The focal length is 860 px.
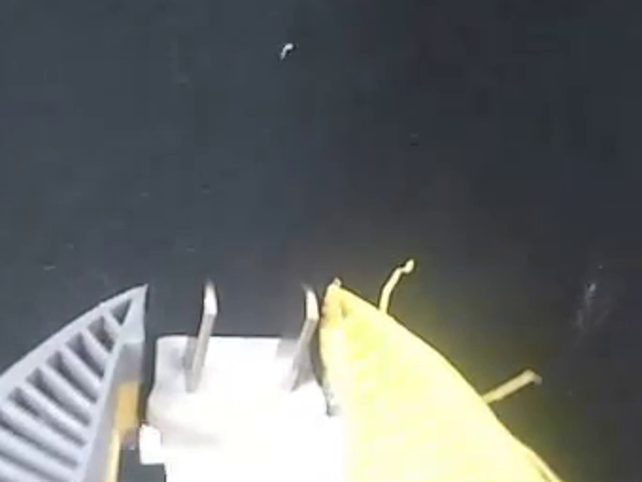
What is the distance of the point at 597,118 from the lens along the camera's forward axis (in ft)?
0.813

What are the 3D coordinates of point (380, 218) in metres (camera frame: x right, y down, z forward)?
(0.017, -0.006, 0.243)

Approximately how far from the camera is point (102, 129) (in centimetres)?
23.1

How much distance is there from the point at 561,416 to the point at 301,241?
9.1cm

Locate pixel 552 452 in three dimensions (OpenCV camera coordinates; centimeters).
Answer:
(6.6, 6.1, 25.8)

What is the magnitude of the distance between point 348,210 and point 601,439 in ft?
0.327

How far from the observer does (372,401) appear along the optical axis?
11.1 centimetres

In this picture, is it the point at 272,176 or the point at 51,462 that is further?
the point at 272,176

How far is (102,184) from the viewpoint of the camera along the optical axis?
0.764ft

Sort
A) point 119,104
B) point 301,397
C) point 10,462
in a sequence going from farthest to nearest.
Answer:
point 119,104
point 301,397
point 10,462

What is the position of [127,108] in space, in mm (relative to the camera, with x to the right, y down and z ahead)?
(-53, -36, 231)

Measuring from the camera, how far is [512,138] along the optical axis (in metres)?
0.245

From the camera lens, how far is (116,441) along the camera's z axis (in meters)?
0.105

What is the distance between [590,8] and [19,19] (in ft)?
0.517

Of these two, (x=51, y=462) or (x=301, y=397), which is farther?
(x=301, y=397)

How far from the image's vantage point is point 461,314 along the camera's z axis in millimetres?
250

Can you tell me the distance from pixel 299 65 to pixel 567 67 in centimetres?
7.6

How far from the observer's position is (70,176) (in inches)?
9.11

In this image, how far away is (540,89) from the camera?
9.63 inches

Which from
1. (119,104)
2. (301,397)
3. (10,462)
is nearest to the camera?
(10,462)

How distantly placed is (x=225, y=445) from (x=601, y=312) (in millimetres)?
154

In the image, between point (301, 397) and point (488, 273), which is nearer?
point (301, 397)

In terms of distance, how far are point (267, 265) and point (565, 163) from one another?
0.089 m
